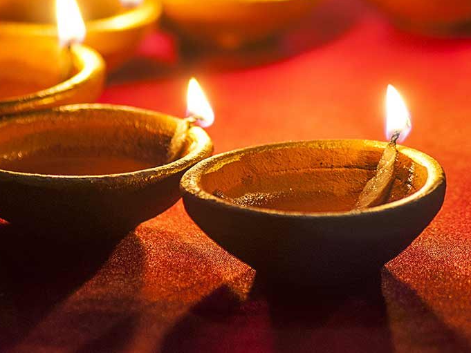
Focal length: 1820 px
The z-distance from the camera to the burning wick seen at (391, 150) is 16.7 inches.
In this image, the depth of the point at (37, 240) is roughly 17.0 inches.
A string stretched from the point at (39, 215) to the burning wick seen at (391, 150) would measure 3.3 inches.
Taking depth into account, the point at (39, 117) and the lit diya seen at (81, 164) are 0.6 inches apart.
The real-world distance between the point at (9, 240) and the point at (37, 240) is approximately 0.3 inches.
